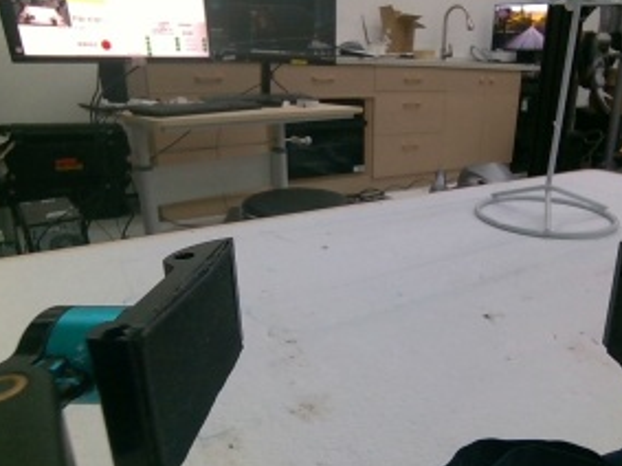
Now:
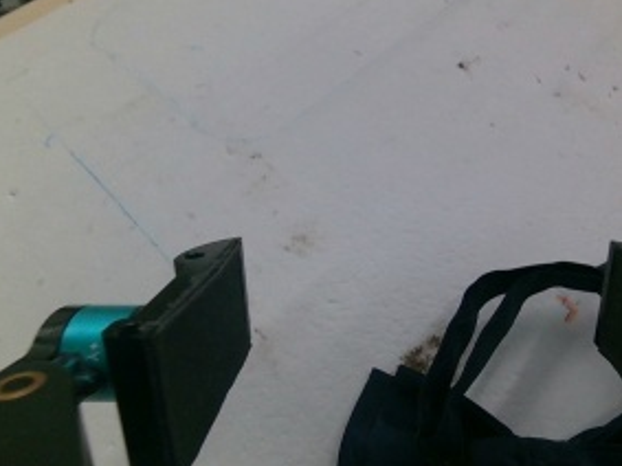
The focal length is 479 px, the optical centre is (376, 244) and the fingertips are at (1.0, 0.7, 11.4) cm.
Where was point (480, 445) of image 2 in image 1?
out of view
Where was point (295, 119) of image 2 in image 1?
[334, 325]
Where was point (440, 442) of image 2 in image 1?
out of view
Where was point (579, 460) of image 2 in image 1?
out of view
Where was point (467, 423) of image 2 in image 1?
out of view
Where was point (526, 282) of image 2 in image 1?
[522, 456]
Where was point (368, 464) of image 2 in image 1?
out of view
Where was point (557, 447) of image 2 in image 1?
out of view
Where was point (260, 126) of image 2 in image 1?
[303, 323]
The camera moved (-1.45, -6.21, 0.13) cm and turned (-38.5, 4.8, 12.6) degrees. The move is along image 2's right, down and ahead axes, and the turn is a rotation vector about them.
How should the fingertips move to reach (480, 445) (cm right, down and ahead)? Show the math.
Same point in image 1: out of view, so can't triangulate
Depth by eye ≈ 13.7 cm
Right of the camera = (x − centre x) × depth ÷ focal length = (480 − 376) × 13.7 ÷ 479 = 3.0 cm
Down from the camera = (y − centre y) × depth ÷ focal length = (445 − 244) × 13.7 ÷ 479 = 5.7 cm
Offset = (right, down, depth) − fingertips = (3.0, 5.7, 13.7) − (1.0, 0.7, 11.4) = (2.0, 5.0, 2.3) cm
Between the fingers? no
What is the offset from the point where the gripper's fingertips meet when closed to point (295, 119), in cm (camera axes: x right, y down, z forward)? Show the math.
Same point in image 1: (334, 325)
Lens distortion: small
Corrected for the turn = (334, 325) rotated by (38.5, -4.8, -12.6) degrees = (266, -4)
Disparity in y = -4 − 119 = -123 px
Pixels from centre = -4 − 244 = -248 px
Depth = (focal length × move down − pixels from centre × move ahead) ÷ disparity = (479 × (-6.21) − (-248) × 0.13) ÷ (-123) = (-2974.59 − (-32.24)) ÷ (-123) = -2942.35 ÷ (-123) = 23.9 cm
Right of the camera = (x − centre x) × depth ÷ focal length = (295 − 376) × 23.9 ÷ 479 = -4.0 cm
Down from the camera = (y − centre y) × depth ÷ focal length = (119 − 244) × 23.9 ÷ 479 = -6.2 cm
Offset = (right, down, depth) − fingertips = (-4.0, -6.2, 23.9) − (1.0, 0.7, 11.4) = (-5.0, -6.9, 12.5) cm
Between the fingers? no
